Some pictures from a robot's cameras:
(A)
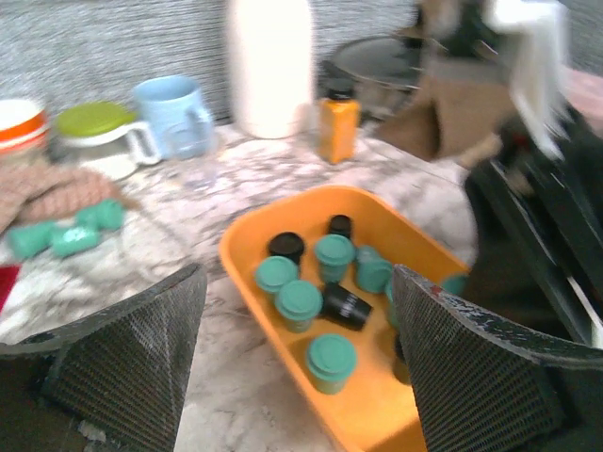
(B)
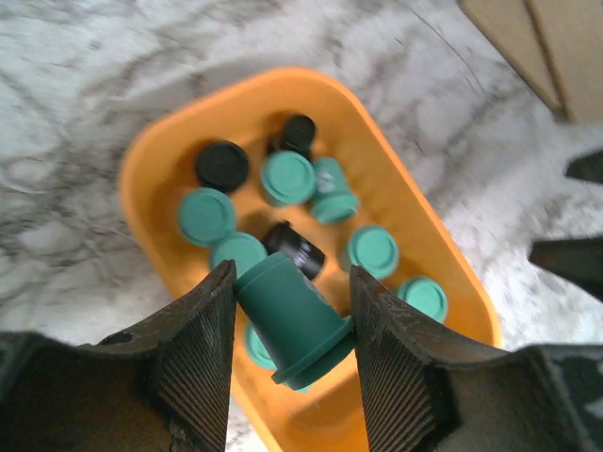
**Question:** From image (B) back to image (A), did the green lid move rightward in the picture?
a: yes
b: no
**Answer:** a

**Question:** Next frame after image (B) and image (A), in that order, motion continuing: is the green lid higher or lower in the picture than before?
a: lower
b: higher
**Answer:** a

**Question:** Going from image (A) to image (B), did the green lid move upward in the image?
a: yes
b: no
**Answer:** a

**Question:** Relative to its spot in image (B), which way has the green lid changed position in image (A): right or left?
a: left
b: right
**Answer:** b

